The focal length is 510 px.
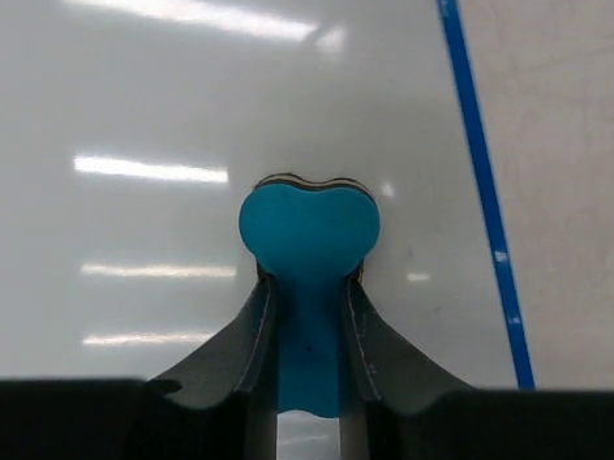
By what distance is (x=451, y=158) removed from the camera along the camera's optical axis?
25.5 cm

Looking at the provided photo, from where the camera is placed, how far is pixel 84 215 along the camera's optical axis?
280mm

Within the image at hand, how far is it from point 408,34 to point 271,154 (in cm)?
10.6

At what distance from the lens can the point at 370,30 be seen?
29.6 centimetres

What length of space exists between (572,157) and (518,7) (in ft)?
0.329

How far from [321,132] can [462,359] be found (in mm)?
137

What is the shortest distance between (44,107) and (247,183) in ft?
0.484

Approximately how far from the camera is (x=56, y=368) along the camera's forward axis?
24.9 cm

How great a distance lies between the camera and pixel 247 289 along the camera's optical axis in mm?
248

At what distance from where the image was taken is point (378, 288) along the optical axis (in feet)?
0.775

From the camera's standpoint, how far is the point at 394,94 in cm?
27.6

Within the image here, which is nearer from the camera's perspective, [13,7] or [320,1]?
[320,1]

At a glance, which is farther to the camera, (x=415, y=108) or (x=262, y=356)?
(x=415, y=108)

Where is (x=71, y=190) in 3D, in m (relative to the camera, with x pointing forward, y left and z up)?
(0.288, 0.133, 0.022)

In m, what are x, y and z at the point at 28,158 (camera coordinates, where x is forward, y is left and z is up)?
(0.302, 0.166, 0.043)

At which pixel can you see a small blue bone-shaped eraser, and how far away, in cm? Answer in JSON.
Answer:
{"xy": [309, 233], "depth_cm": 14.5}

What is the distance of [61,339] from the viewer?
25.5 cm
